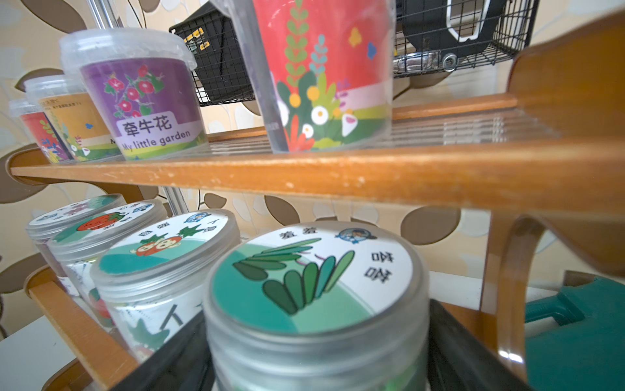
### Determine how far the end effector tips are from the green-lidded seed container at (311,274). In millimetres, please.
35

